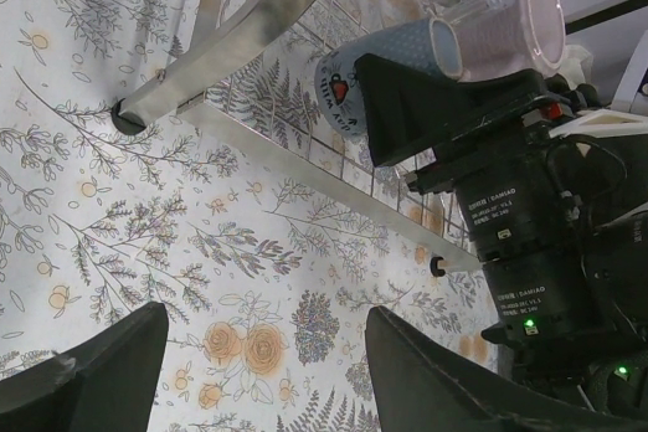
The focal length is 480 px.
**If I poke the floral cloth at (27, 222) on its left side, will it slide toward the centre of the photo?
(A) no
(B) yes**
B

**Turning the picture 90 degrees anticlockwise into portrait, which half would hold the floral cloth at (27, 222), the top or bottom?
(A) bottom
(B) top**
A

